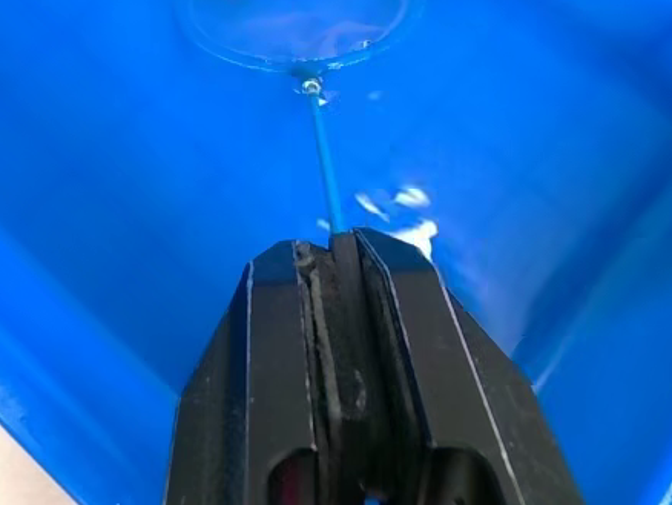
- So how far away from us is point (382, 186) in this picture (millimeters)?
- 172 millimeters
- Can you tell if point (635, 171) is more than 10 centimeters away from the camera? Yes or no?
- Yes
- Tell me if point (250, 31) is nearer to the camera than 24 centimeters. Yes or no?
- Yes
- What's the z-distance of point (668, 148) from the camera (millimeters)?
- 185 millimeters
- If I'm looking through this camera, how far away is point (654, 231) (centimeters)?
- 17.5 centimeters
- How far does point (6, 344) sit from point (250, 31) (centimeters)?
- 11.4 centimeters
